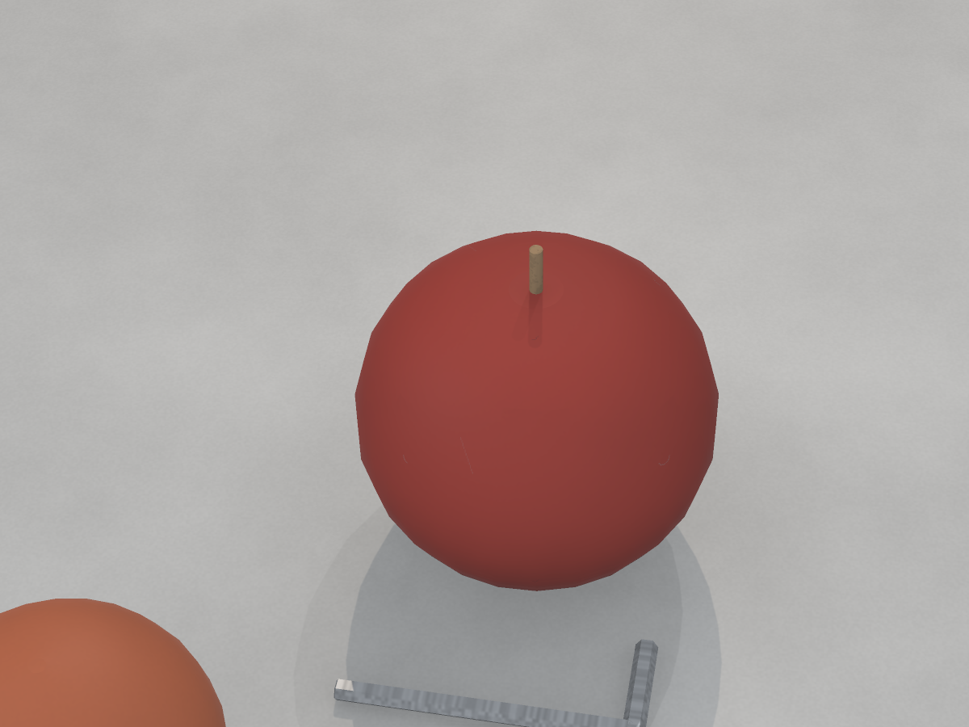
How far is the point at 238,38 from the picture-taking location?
21.83 inches

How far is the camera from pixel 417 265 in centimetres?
49.3

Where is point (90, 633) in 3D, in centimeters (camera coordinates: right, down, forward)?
(-6.6, 4.5, 35.2)

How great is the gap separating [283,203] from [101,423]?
7.9 cm

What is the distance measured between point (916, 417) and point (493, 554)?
114mm

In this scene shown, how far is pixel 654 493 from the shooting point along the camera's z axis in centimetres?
39.2

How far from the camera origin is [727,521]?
0.437 metres

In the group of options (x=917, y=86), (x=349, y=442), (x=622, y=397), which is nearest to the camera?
(x=622, y=397)

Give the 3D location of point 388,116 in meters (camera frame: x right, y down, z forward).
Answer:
(-0.024, -0.062, 0.531)

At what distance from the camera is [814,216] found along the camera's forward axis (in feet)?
1.647

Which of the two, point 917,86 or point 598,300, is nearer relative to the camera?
point 598,300

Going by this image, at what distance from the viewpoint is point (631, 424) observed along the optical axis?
38.4 centimetres

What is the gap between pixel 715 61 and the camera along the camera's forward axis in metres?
0.544

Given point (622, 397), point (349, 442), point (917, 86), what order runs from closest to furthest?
point (622, 397)
point (349, 442)
point (917, 86)

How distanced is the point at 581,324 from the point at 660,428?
2.4 cm

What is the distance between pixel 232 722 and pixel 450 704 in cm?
4.2

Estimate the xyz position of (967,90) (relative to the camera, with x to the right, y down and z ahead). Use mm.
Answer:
(122, -69, 533)

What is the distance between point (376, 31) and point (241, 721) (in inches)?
8.56

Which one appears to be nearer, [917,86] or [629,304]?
[629,304]

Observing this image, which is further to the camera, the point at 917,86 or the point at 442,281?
the point at 917,86

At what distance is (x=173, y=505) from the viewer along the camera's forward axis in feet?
1.454

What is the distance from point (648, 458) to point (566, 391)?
2.1 cm

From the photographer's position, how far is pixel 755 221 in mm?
501
